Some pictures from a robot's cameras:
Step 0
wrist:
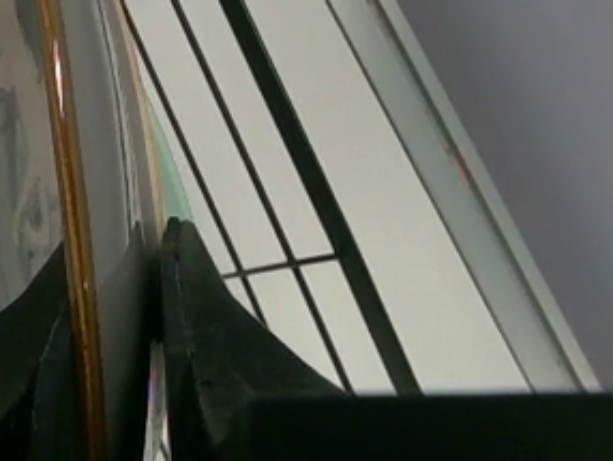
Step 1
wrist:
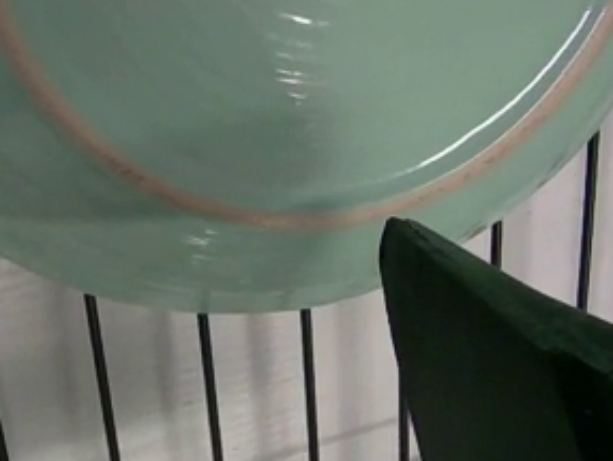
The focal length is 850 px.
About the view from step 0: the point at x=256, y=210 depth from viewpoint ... 442 mm
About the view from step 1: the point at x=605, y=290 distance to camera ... 290 mm
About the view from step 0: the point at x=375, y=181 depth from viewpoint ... 472 mm
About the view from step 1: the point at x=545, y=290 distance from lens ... 279 mm
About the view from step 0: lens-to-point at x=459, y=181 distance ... 509 mm
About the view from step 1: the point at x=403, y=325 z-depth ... 144 mm
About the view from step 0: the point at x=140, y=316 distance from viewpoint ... 124 mm
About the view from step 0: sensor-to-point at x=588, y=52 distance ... 429 mm
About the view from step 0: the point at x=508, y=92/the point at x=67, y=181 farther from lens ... the point at x=508, y=92
